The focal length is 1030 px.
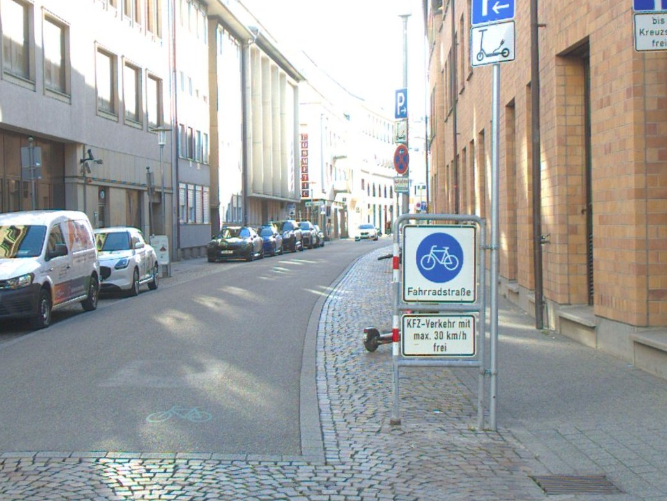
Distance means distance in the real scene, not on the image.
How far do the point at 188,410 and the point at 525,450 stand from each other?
2792 mm

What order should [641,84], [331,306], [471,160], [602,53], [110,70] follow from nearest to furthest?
1. [641,84]
2. [602,53]
3. [331,306]
4. [471,160]
5. [110,70]

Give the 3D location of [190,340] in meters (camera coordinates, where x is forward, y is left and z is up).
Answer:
(13.57, 1.90, -1.13)

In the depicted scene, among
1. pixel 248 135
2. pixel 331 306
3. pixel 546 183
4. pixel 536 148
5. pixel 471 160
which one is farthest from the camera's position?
pixel 248 135

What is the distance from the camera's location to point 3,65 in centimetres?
2422

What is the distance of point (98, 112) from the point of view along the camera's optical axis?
32496 mm

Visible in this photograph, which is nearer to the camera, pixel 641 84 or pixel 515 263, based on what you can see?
pixel 641 84

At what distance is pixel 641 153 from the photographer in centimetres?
1096

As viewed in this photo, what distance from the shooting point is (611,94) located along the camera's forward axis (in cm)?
1172

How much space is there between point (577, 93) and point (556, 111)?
1.43 feet

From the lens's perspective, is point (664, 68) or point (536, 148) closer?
point (664, 68)

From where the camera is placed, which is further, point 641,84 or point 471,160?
point 471,160

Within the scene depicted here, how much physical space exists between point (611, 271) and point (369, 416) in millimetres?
4508

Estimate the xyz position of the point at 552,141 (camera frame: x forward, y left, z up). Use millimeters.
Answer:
(14604, -3024, 1437)

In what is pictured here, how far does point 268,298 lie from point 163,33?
2311 centimetres

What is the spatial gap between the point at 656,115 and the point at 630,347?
2.35 metres

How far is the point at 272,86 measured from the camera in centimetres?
6991

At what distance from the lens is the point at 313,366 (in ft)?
37.9

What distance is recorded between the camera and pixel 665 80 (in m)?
10.9

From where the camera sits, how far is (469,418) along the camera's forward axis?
8780 millimetres

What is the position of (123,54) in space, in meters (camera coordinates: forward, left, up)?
(35.42, 7.32, 6.53)

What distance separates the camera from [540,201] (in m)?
14.6

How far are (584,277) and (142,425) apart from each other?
771 cm
